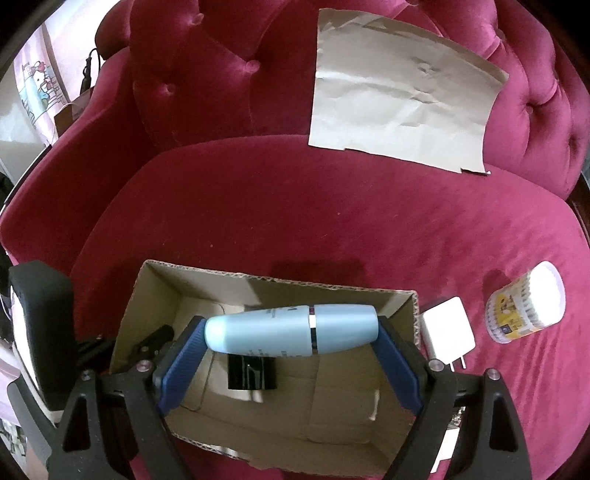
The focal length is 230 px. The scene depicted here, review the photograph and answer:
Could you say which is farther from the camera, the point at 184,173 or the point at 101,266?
the point at 184,173

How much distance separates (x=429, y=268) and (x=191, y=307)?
240mm

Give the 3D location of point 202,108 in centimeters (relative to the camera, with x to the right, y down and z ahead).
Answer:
(-16.8, -28.2, 34.2)

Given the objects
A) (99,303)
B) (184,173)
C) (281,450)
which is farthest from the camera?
(184,173)

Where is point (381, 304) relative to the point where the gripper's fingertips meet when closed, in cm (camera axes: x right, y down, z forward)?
(6.0, -0.4, 1.3)

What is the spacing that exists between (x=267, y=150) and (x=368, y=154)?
0.15m

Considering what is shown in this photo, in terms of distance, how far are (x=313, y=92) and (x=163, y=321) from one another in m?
0.37

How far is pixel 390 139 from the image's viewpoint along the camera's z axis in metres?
0.28

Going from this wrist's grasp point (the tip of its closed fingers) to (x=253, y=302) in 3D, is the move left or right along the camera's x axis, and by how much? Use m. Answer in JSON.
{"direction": "left", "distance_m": 0.031}

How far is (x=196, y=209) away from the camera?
0.910ft

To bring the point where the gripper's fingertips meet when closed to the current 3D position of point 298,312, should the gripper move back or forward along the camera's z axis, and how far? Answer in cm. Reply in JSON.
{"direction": "back", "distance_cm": 2.7}

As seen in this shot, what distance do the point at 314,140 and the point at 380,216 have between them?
160 mm

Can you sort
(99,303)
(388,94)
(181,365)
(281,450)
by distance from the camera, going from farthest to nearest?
(388,94)
(99,303)
(281,450)
(181,365)

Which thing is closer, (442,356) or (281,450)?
(281,450)

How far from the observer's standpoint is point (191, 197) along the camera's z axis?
29.3cm

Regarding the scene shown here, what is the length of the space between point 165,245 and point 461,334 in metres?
0.33

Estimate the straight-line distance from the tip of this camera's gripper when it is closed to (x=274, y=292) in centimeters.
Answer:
3.1

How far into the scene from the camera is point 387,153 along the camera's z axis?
0.28m

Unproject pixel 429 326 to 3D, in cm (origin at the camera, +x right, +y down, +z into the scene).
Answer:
(11.2, 5.6, 15.1)

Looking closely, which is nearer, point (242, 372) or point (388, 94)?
point (242, 372)

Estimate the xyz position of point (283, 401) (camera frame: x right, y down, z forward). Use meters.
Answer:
(-0.006, 0.116, 0.156)

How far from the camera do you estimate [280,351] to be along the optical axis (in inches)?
3.86

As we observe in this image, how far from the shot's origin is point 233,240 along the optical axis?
9.55 inches

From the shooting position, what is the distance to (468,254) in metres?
0.20

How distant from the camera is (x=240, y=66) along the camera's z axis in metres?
0.28

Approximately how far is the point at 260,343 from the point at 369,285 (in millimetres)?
132

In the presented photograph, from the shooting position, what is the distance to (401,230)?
0.725ft
